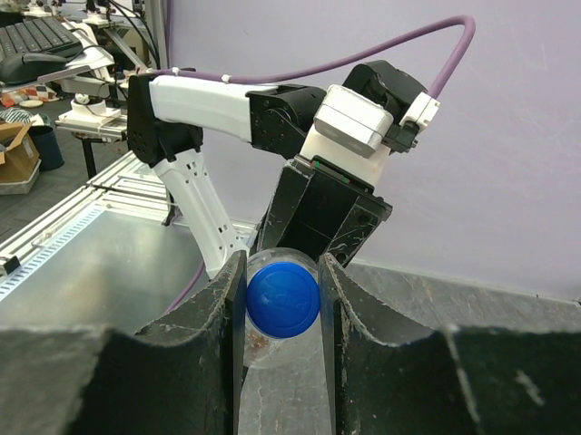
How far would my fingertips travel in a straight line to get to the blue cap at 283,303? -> Close to 0.036 metres.
